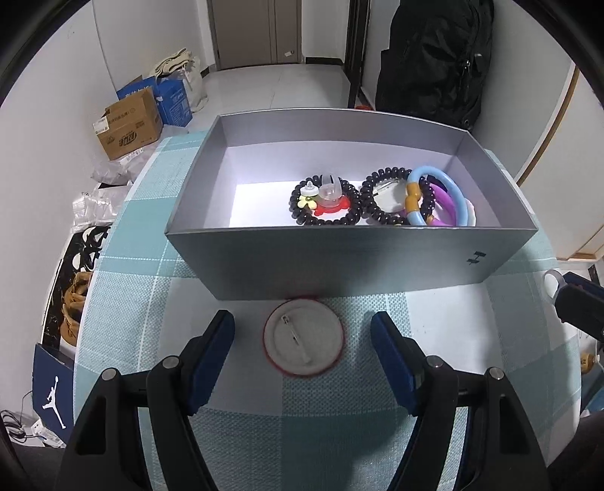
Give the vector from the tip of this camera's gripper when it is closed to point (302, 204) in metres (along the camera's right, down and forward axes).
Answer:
(0.001, -0.068, 0.016)

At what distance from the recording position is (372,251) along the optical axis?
8.7 cm

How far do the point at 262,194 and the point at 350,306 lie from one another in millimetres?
101

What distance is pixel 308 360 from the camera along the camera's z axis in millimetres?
108

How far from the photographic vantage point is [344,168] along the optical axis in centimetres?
16.3

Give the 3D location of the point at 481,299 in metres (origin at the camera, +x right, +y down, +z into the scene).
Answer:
(0.124, 0.029, 0.123)

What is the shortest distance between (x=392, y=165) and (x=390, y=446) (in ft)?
0.61

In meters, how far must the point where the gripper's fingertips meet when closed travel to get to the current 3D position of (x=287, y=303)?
0.01

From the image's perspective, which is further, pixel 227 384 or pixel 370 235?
pixel 227 384

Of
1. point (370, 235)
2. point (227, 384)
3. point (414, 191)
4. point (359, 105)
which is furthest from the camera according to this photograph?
point (359, 105)

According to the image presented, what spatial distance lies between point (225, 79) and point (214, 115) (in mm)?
791

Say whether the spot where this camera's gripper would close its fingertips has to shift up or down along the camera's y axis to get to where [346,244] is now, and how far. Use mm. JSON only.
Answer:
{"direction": "up", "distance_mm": 39}

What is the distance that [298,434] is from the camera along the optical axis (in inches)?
3.52

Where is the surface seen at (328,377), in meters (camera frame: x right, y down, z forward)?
(0.014, 0.060, 0.105)

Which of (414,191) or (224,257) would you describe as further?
(414,191)

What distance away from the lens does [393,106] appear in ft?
1.26

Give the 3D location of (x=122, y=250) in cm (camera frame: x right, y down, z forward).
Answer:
(-13.7, -0.5, 14.0)

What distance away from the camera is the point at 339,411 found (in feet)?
0.31

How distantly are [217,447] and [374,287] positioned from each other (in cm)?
12.0

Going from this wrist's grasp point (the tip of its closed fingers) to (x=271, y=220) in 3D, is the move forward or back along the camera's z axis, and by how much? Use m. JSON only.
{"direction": "forward", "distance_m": 0.024}

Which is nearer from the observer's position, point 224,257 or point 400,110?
point 224,257

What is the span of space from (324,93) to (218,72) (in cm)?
126.3

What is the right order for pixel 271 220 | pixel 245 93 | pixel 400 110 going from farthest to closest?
pixel 245 93, pixel 400 110, pixel 271 220

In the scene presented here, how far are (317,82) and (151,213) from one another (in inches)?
67.68

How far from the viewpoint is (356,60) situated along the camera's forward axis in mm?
667

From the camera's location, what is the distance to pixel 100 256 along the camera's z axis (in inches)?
5.37

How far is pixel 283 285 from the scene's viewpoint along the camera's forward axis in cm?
11.1
